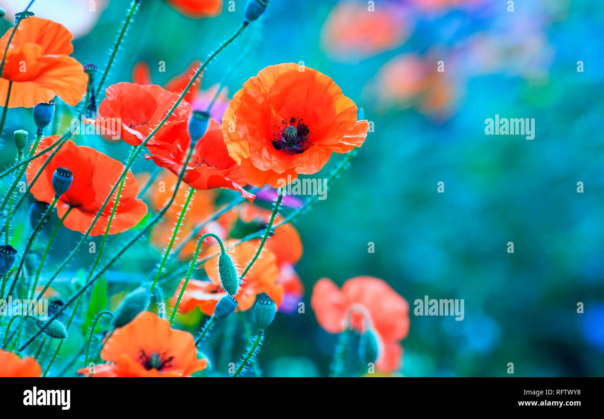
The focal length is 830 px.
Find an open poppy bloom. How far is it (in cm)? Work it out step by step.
Pixel: (289, 124)
Opposite edges: (225, 141), (355, 106)
Apparent span = √((355 − 225)² + (141 − 106)²) = 135 px
Real span ≈ 7.1 cm
Depth = focal length × real span / apparent span = 830 × 7.1 / 135 = 43.7 cm
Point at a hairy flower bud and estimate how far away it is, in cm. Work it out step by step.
Pixel: (132, 306)
Opposite edges: (114, 326), (148, 287)
Apparent span = √((148 − 114)² + (326 − 287)²) = 52 px
Real span ≈ 2.4 cm
Depth = focal length × real span / apparent span = 830 × 2.4 / 52 = 38.3 cm
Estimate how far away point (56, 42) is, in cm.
41.5
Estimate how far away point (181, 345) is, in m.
0.368
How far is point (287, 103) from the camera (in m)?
0.453
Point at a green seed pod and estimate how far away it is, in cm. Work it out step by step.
Pixel: (228, 274)
Opposite edges: (222, 253), (233, 294)
Apparent span = √((233 − 222)² + (294 − 253)²) = 42 px
Real span ≈ 2.2 cm
Depth = focal length × real span / apparent span = 830 × 2.2 / 42 = 43.5 cm
